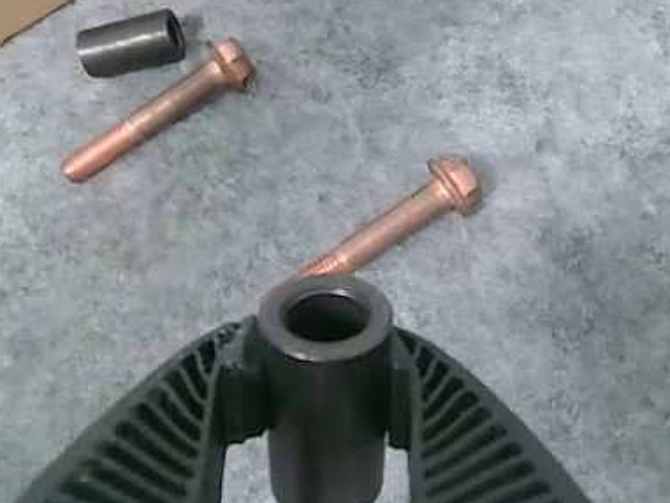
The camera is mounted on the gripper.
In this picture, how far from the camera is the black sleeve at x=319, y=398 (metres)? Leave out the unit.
0.112
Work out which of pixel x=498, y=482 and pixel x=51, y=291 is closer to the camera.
pixel x=498, y=482
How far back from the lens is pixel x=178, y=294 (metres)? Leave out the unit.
0.259
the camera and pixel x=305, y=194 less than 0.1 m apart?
No.
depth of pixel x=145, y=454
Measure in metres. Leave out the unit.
0.096
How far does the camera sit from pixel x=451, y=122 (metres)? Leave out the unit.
0.257
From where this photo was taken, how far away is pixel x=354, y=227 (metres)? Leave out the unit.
0.253
